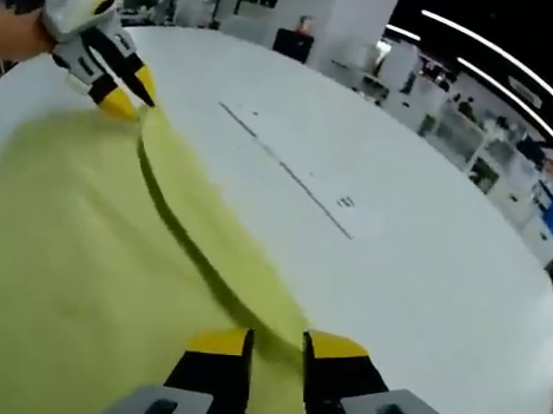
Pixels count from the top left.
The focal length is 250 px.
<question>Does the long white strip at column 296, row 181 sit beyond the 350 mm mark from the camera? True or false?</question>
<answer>False</answer>
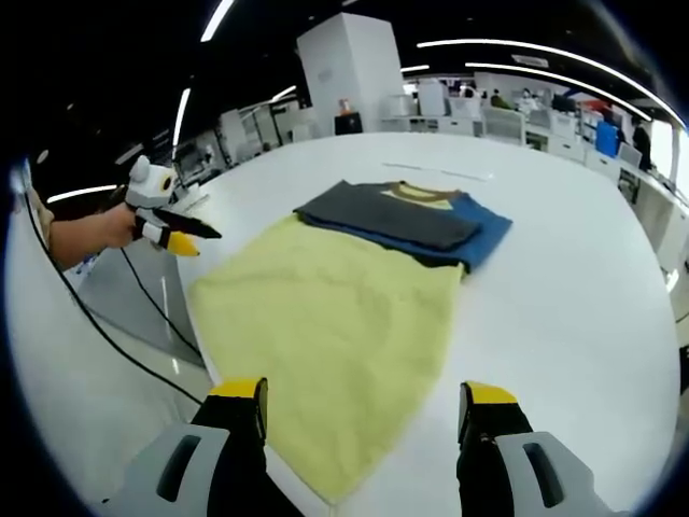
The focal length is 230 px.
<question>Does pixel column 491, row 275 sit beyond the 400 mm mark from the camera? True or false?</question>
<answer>False</answer>
